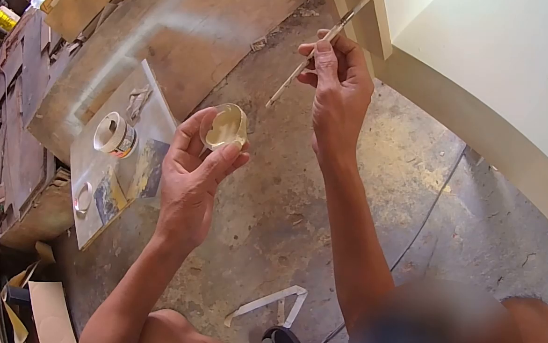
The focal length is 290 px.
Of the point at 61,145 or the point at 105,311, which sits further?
the point at 61,145

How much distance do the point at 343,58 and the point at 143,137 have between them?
49.3cm

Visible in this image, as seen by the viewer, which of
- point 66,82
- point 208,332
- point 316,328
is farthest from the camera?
point 66,82

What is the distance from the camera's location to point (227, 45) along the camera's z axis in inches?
39.82

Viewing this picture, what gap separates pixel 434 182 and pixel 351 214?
43.1 cm

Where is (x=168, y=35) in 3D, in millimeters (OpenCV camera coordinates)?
(-388, -491, 910)

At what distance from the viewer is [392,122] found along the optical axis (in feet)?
2.347

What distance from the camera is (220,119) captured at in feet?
1.084

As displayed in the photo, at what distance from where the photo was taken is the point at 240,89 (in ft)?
3.294

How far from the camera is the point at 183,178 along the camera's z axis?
28.5cm

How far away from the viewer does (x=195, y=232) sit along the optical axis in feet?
0.983

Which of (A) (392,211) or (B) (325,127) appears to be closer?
(B) (325,127)

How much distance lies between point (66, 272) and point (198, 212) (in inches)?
53.20

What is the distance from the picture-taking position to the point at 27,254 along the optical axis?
4.045 ft

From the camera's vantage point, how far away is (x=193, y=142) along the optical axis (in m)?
0.326

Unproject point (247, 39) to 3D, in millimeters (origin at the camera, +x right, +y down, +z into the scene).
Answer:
(-104, -510, 1023)

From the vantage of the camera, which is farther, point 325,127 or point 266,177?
point 266,177

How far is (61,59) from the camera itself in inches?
44.10

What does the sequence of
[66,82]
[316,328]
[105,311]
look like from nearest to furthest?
[105,311]
[316,328]
[66,82]

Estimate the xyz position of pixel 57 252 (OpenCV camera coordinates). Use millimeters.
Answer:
(-1171, 468, 1192)

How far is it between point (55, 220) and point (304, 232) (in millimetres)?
1176

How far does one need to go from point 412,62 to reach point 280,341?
2.082 ft

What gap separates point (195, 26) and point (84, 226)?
782 mm
